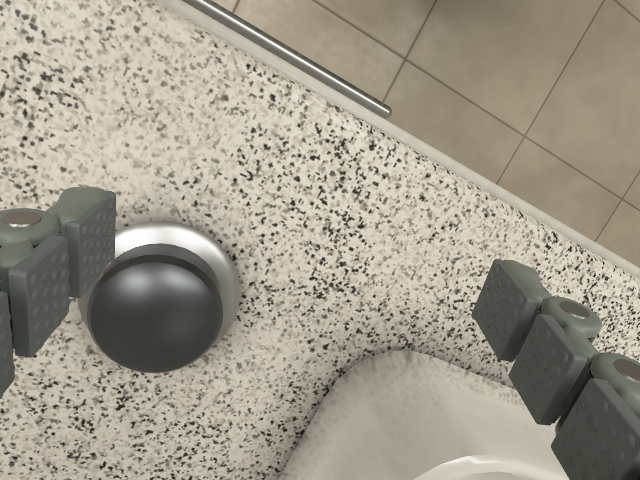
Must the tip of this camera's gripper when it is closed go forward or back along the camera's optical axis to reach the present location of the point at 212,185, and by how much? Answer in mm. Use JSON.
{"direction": "forward", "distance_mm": 150}

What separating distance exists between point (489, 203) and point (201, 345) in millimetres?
224

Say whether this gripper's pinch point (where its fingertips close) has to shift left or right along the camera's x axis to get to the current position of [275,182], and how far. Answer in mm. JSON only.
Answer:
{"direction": "left", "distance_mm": 25}

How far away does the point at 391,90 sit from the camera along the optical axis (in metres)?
1.165

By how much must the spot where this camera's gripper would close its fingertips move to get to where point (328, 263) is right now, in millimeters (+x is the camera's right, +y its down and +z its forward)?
(10, 11, 183)

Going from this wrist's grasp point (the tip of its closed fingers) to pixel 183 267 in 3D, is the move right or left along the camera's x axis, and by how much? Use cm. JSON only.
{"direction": "left", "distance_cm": 7.3}

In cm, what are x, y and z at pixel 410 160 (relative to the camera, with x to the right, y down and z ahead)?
(6.2, -5.4, 32.4)

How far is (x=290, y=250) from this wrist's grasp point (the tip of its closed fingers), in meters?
0.175

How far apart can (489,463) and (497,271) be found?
158 mm

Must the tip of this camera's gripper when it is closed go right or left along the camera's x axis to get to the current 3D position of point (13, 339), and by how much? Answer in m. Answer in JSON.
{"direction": "left", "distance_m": 0.063}

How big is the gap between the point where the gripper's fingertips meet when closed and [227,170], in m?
0.166

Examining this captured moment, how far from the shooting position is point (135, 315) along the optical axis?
262mm

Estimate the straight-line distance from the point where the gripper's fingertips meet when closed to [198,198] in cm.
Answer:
17.0

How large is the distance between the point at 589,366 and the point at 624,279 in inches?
13.45

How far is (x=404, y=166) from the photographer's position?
32.4 centimetres

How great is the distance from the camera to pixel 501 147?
4.180ft

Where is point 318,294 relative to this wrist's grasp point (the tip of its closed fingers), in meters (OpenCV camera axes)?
(0.003, 0.033, 0.188)

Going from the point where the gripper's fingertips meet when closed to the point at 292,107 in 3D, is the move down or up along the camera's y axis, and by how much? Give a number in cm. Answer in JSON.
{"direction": "up", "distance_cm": 8.8}

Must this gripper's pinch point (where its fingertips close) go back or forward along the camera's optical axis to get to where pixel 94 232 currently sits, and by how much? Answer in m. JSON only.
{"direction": "back", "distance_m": 0.025}

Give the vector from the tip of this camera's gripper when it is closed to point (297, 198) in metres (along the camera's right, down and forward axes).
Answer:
(-0.011, -0.033, 0.164)
